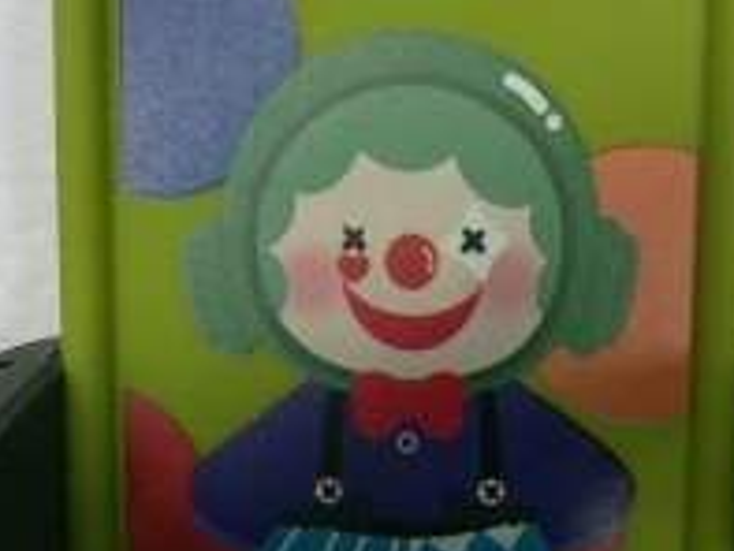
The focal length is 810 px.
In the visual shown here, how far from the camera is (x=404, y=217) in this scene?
81 mm

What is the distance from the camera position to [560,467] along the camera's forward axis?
8.2 cm

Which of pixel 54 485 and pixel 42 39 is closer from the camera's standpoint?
pixel 54 485

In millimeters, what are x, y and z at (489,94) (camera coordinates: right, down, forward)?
(12, -18, 81)

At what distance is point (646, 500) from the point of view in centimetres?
8.3

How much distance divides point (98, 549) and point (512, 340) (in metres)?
0.047

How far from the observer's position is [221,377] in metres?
0.081

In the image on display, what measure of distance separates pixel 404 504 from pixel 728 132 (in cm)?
4.9

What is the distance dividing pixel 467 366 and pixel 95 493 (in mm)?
40

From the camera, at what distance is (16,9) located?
0.099 metres

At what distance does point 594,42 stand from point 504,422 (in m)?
0.039

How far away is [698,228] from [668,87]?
0.014 m

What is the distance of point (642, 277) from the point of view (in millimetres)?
83

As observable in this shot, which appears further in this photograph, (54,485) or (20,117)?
(20,117)

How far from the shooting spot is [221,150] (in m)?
0.080

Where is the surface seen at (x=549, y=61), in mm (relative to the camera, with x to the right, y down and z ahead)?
(18, -21, 81)

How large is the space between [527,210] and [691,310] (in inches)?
0.77

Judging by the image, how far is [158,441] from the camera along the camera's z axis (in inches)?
3.20

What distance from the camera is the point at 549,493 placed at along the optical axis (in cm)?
8.2

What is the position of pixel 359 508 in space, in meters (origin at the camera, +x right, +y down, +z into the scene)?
(-0.001, 0.024, 0.082)
